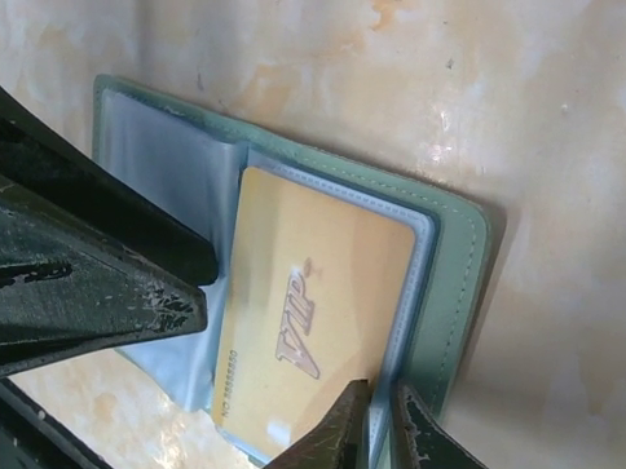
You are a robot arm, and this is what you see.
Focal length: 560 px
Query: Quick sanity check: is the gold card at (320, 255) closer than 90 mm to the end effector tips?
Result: yes
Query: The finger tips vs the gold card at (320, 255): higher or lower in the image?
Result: lower
